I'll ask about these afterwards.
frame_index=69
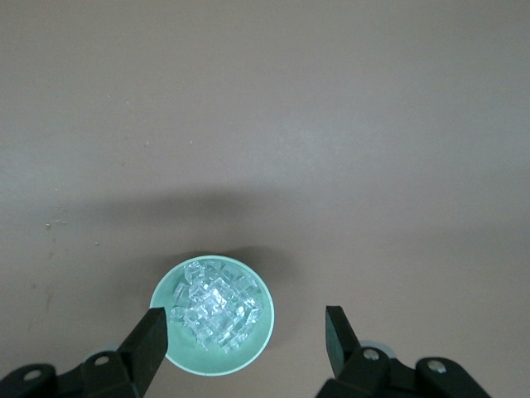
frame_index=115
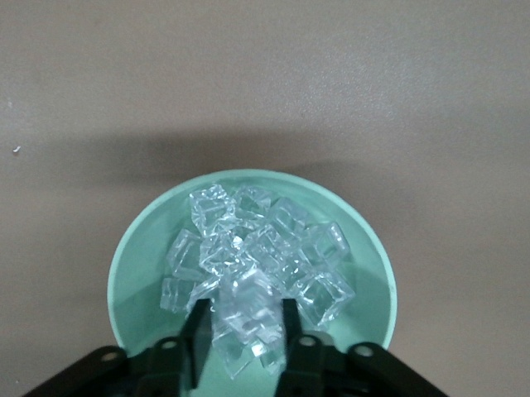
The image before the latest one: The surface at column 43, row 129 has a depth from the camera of 38 cm.
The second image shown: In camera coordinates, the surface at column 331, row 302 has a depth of 18 cm.
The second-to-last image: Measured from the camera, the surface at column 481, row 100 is 40 cm away.
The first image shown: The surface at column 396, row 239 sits 41 cm from the camera.
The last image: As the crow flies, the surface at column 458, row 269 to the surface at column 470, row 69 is 12 cm.
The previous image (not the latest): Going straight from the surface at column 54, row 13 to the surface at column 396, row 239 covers 49 cm.
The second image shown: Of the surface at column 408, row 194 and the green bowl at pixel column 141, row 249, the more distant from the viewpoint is the surface at column 408, row 194.
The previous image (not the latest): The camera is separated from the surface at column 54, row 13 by 37 cm.
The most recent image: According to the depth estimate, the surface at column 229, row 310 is 18 cm from the camera.
